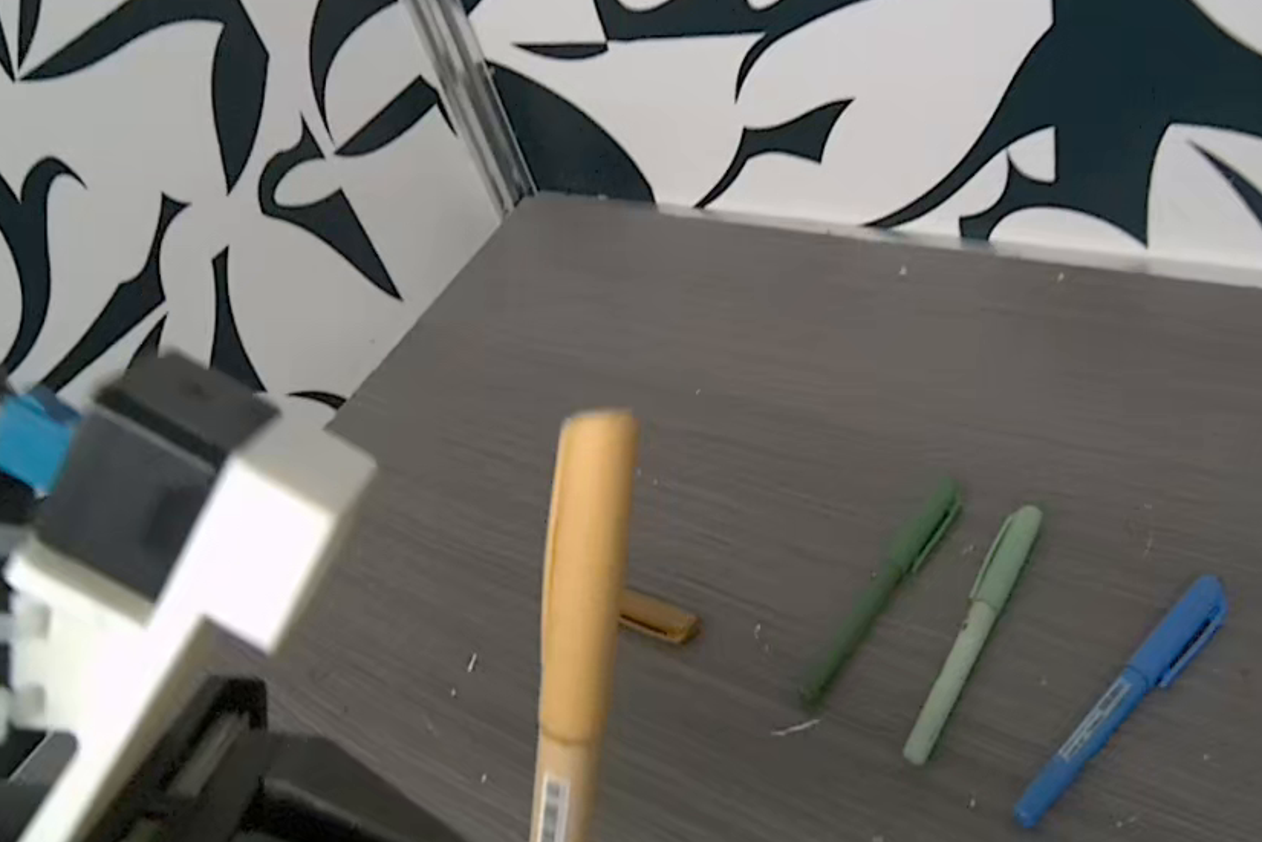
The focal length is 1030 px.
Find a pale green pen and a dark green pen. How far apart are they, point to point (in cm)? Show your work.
Pale green pen: at (992, 590), depth ≈ 49.0 cm
Dark green pen: at (930, 519), depth ≈ 52.9 cm
Gap across the image ≈ 3.1 cm
Depth gap = 52.9 − 49.0 = 3.9 cm
Total distance = √(gap across the image² + depth gap²) = √(3.1² + 3.9²) = 5.0 cm
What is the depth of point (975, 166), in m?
0.680
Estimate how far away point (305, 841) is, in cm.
20.9
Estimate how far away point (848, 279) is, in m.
0.696
